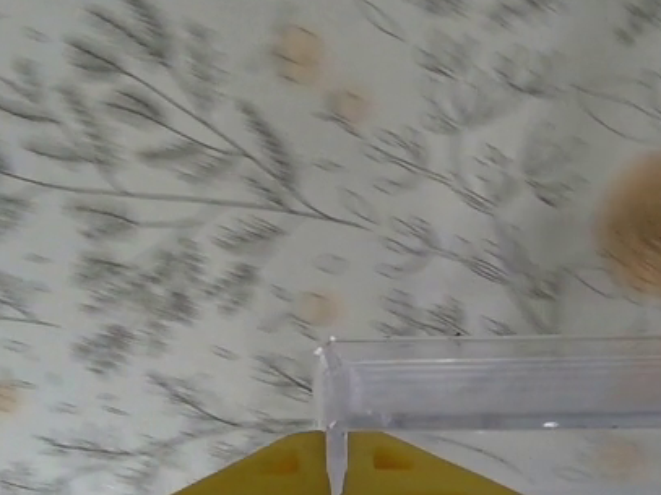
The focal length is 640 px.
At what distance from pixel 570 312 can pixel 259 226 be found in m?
0.086

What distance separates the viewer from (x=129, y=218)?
17.2 centimetres

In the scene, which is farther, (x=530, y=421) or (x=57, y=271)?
(x=57, y=271)

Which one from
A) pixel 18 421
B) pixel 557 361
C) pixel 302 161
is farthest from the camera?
pixel 18 421

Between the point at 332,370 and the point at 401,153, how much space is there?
61mm

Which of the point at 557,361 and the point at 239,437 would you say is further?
the point at 239,437

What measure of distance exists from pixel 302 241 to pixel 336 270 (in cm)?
1.2

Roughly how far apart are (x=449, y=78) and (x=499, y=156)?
24 mm

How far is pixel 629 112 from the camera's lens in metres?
0.158

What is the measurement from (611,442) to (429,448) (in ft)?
0.142

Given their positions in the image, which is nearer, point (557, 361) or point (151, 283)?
point (557, 361)

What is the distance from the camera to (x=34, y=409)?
186 millimetres

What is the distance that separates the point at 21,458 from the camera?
7.49 inches

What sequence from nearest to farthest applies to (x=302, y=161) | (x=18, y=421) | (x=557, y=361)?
1. (x=557, y=361)
2. (x=302, y=161)
3. (x=18, y=421)

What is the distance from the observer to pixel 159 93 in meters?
0.164

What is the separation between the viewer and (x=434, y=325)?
6.82 inches

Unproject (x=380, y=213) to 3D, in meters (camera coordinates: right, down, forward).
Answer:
(0.013, -0.009, 0.168)

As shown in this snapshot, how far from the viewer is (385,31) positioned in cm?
15.7

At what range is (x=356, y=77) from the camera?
6.31 inches

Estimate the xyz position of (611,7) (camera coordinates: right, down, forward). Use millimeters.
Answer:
(69, -59, 153)

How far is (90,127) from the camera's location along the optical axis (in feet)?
0.549

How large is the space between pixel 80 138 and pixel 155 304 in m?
0.049

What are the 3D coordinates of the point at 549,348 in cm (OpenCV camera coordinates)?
(5.2, 2.4, 15.1)
